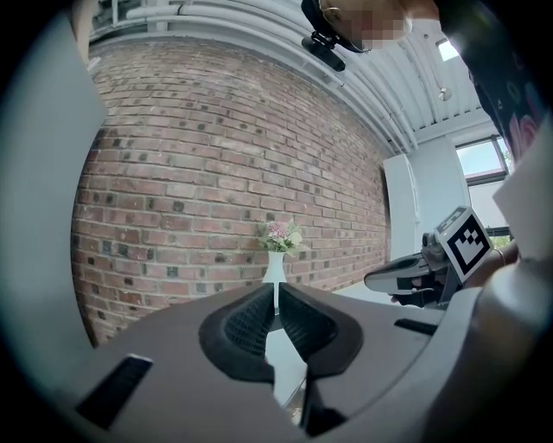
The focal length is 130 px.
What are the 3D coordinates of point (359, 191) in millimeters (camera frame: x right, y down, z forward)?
(684, -233, 970)

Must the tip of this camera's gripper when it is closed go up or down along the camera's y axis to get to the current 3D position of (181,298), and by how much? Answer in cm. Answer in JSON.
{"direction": "down", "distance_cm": 24.8}

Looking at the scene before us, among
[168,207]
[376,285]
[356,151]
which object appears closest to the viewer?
[376,285]

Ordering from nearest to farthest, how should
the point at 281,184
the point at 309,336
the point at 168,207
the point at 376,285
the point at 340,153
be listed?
the point at 309,336, the point at 376,285, the point at 168,207, the point at 281,184, the point at 340,153

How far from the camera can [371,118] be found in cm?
135.2

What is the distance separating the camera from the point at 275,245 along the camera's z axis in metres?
0.457

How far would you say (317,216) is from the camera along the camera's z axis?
71.8cm

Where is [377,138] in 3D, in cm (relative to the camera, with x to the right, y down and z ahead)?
(150.7, -122.7, 148.4)

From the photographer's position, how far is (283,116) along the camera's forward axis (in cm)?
67.9

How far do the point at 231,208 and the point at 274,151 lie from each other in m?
0.367

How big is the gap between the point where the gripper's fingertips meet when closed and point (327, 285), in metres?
0.762

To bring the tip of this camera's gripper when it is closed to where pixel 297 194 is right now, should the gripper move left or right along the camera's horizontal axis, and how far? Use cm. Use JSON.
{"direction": "right", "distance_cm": 10.1}

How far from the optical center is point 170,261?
0.387 meters

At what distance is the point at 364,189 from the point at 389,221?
0.692 meters

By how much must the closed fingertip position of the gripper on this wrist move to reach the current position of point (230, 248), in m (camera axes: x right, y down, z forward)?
(-0.191, 0.061, 0.382)

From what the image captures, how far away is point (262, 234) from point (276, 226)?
13.9 cm

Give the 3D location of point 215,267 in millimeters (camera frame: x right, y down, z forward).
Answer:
(-235, 185, 459)

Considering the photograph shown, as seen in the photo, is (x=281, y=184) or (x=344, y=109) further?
(x=344, y=109)

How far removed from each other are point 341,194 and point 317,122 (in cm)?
57.1

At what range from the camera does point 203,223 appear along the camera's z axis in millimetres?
454

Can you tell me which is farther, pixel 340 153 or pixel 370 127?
pixel 370 127

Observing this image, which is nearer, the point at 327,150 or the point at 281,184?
the point at 281,184

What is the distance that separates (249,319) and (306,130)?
96.7 centimetres

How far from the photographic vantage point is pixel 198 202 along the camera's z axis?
0.450 m

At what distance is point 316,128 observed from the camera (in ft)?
2.644

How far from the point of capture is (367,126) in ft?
4.479

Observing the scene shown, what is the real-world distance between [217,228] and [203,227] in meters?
0.052
